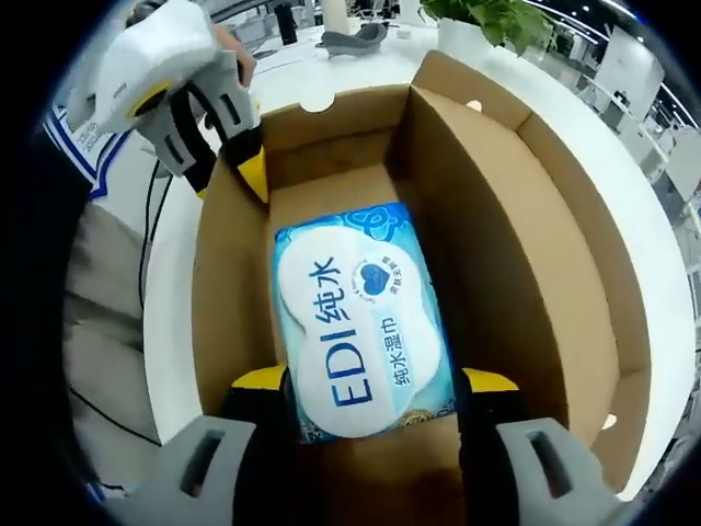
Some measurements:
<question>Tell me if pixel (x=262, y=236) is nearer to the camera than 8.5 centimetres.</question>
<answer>no</answer>
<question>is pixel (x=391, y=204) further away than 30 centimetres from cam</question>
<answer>no</answer>
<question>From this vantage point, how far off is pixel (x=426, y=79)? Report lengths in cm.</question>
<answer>13.7 centimetres</answer>
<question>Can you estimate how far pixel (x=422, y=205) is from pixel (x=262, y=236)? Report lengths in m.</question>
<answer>0.139 metres</answer>
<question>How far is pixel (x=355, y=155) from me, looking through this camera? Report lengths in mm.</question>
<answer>199 millimetres</answer>
